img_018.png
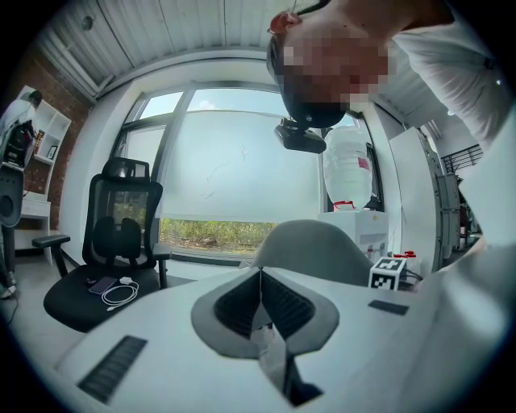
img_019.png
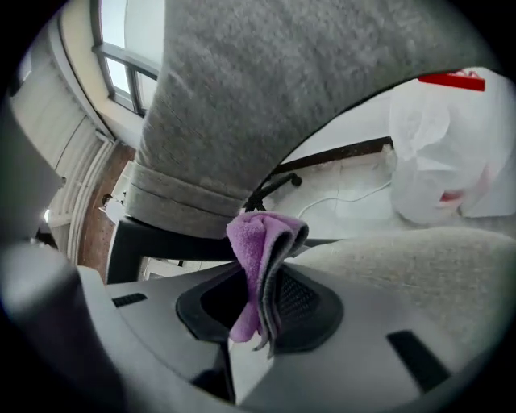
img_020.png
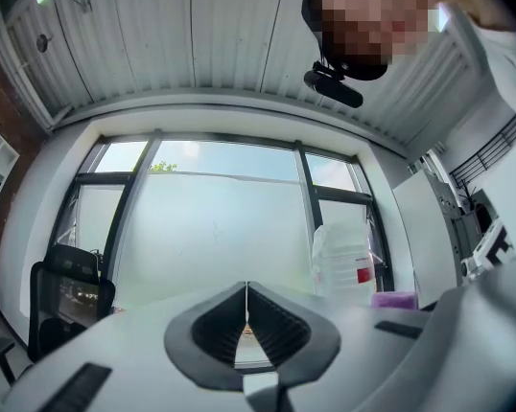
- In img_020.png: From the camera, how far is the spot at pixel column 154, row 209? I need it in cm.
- 106.5 cm.
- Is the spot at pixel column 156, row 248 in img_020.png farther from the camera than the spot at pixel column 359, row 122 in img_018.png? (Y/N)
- N.
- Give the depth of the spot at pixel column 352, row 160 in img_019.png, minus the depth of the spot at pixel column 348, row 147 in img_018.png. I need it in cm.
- 11.9 cm.
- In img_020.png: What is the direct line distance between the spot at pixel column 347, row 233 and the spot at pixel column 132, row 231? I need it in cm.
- 147.3 cm.
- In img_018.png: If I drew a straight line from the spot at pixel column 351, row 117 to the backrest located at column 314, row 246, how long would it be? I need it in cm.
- 229.5 cm.
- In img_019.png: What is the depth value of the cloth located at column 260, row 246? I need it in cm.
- 9.0 cm.
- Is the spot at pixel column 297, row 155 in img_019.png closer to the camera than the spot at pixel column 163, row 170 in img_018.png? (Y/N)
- Y.
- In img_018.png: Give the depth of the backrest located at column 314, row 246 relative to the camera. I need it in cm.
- 30.5 cm.
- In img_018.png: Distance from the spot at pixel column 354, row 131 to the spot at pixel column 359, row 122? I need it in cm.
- 161.8 cm.
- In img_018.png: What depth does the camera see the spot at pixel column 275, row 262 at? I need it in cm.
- 28.4 cm.
